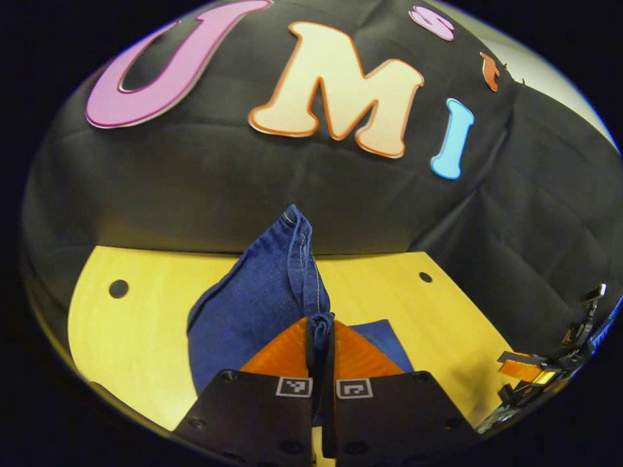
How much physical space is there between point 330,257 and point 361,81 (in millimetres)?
482

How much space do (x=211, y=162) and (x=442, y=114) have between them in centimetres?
52.2

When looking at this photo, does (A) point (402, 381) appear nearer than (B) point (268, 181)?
Yes

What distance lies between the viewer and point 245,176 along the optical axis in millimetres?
336

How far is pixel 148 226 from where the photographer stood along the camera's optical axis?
341 millimetres

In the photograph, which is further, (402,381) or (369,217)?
(369,217)

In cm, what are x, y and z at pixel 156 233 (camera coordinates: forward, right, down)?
(36.0, -33.7, -0.3)

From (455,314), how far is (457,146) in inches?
21.57

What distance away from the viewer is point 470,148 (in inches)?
17.64

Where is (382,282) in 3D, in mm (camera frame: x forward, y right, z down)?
(514, 187, 148)

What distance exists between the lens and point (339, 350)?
0.301 feet

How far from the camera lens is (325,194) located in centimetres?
41.7

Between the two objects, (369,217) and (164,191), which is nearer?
(164,191)

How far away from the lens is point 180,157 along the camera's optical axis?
0.271m

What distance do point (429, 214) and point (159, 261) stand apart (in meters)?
0.751

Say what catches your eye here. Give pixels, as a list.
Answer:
- jeans (265, 298)

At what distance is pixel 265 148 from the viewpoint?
30.9cm

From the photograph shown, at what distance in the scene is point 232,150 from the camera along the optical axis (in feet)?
0.967
